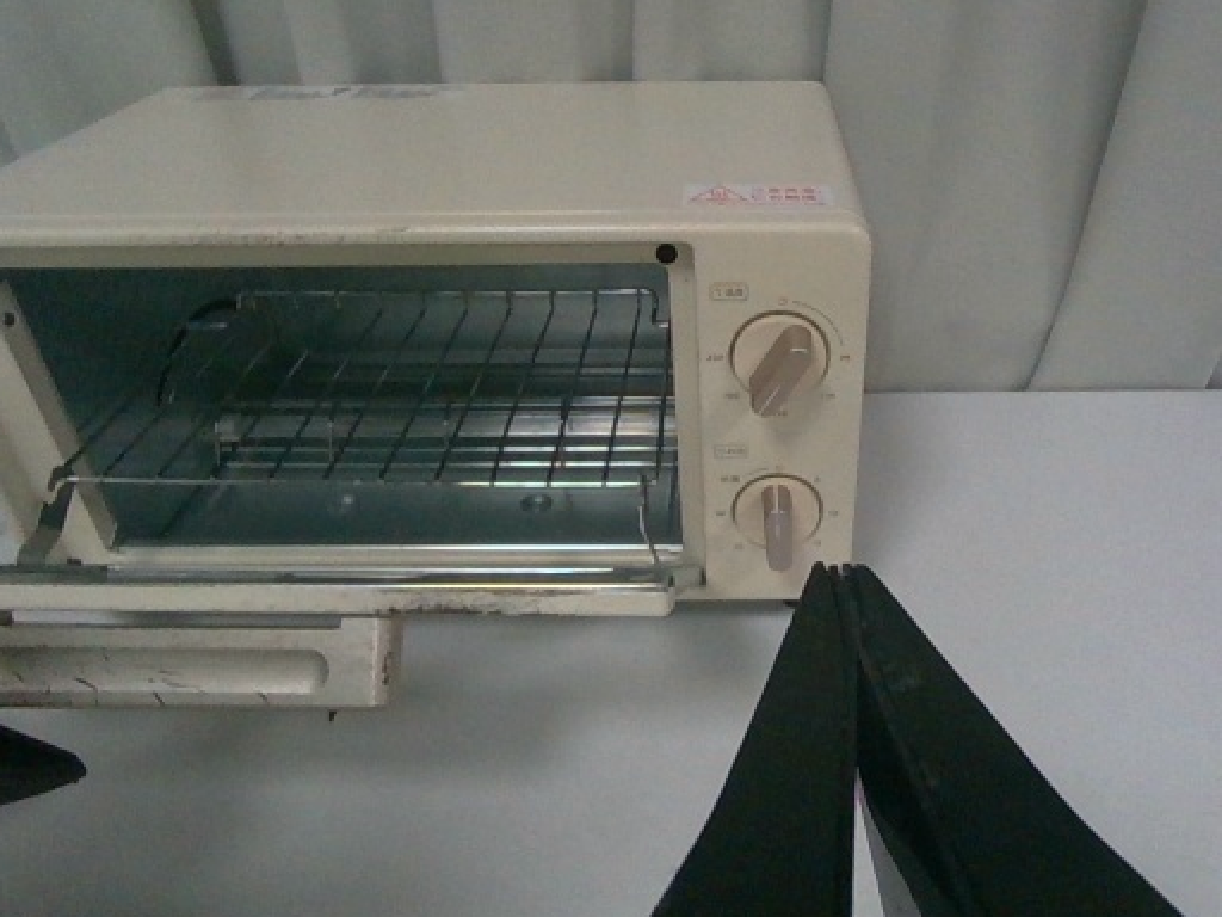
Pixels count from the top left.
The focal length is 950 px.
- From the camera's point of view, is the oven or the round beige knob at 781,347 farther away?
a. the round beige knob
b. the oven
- b
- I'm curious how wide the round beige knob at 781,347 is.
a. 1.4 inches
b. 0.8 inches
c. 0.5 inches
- a
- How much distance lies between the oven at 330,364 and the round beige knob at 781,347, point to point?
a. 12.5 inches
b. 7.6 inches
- a
